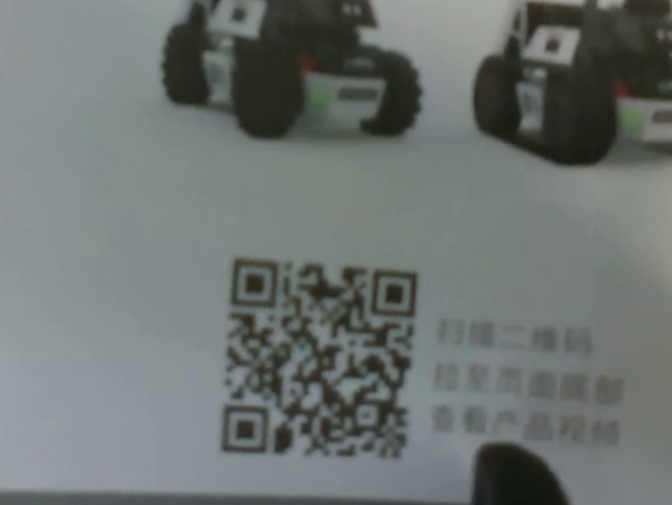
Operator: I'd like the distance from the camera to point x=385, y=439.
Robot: The camera is 12.2cm from point x=385, y=439.
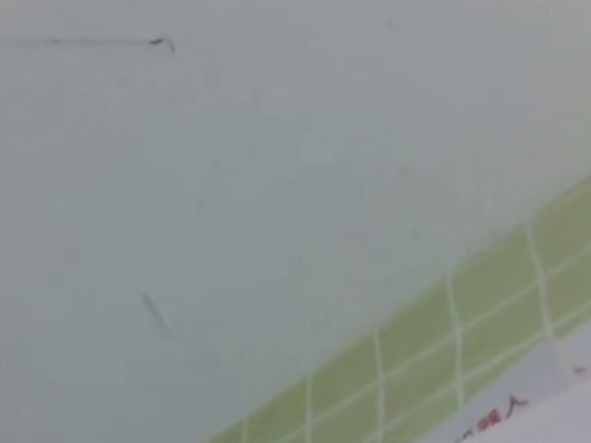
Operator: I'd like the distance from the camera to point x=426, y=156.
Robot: The camera is 61.3cm from point x=426, y=156.
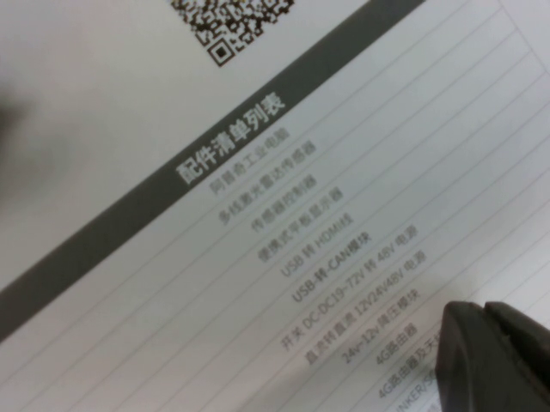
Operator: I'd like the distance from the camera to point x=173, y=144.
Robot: The camera is 11.3cm from point x=173, y=144.
